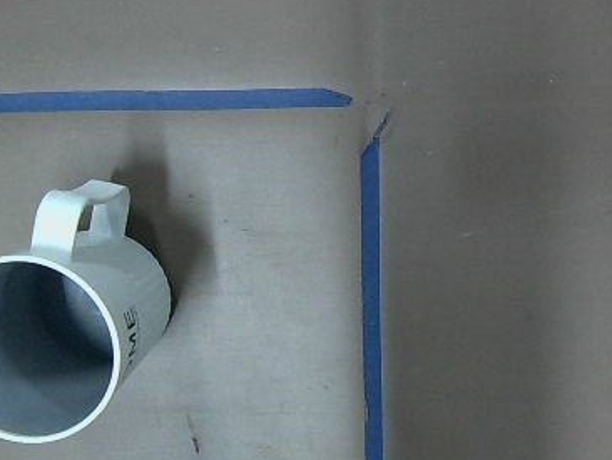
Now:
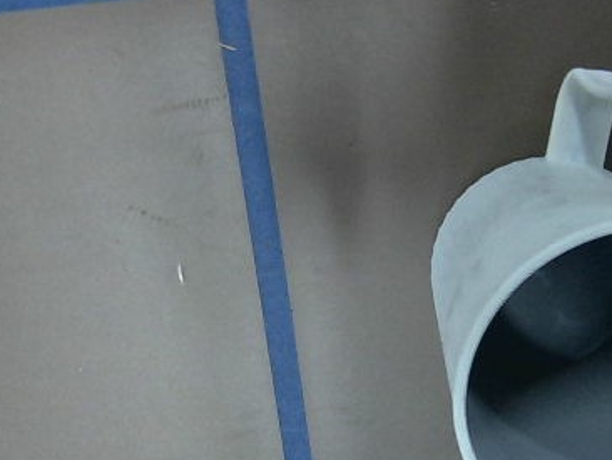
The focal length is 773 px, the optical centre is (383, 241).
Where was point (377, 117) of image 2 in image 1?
[1, 205]
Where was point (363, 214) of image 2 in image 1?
out of view
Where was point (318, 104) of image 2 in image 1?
out of view
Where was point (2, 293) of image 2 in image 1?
out of view
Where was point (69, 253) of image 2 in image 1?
out of view
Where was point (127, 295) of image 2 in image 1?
out of view
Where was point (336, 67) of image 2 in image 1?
out of view
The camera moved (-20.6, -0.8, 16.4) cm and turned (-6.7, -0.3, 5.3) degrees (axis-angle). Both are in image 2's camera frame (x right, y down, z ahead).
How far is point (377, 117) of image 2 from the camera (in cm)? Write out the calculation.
Same point in image 1: (1, 205)
Lens distortion: small
With the camera's turn undone = (1, 205) rotated by (6.7, 0.3, -5.3) degrees = (-4, 150)
Disparity in x = -4 − 377 = -381 px
Pixels from centre = -4 − 383 = -387 px
Depth = (focal length × move right − pixels from centre × move ahead) / disparity = (773 × (-20.6) − (-387) × 16.4) / (-381) = (-15923.8 − (-6346.8)) / (-381) = -9577 / (-381) = 25.1 cm
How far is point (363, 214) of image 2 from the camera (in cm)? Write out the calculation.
Same point in image 1: out of view, so can't triangulate
Estimated depth ≈ 26.1 cm
